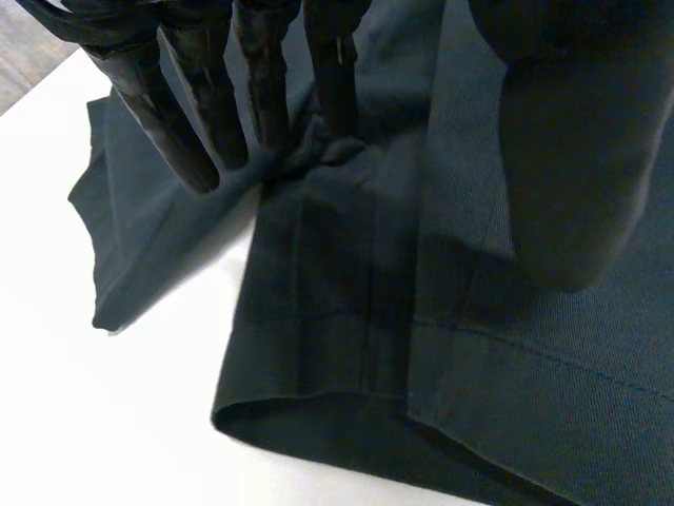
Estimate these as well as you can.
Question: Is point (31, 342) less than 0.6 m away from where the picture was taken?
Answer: yes

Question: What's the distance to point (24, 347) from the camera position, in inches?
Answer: Estimated at 11.0 in.

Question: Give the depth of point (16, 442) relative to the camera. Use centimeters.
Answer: It's 23.7 cm away.

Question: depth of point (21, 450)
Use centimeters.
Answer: 23.3 cm or so.

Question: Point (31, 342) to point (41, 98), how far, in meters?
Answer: About 0.418 m, straight-line.

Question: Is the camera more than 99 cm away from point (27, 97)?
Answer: no

